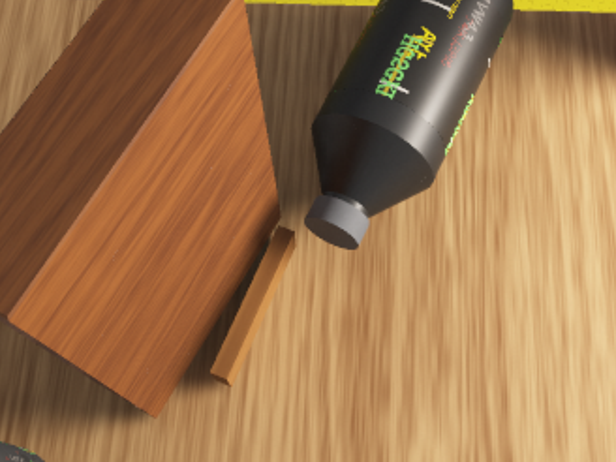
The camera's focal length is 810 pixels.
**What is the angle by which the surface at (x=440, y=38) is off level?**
Approximately 16 degrees

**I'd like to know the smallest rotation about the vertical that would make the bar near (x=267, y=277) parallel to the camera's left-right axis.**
Approximately 67 degrees

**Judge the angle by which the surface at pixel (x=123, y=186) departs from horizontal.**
Approximately 90 degrees

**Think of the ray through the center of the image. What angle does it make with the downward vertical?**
Approximately 21 degrees

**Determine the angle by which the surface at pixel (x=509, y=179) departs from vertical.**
Approximately 90 degrees

